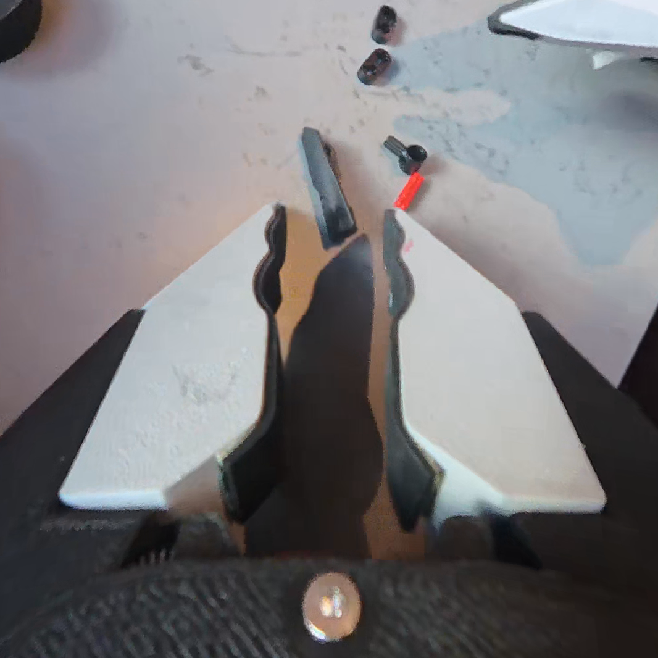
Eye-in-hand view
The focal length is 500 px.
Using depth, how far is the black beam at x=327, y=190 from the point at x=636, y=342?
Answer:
138 mm
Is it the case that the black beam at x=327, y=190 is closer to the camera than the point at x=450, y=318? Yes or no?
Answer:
no
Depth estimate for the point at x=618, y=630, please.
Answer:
53 mm
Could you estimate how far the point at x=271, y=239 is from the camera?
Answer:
116 mm
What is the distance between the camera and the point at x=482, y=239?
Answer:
177 mm
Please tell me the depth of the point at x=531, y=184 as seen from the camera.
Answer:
189 mm
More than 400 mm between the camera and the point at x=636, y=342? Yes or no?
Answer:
no
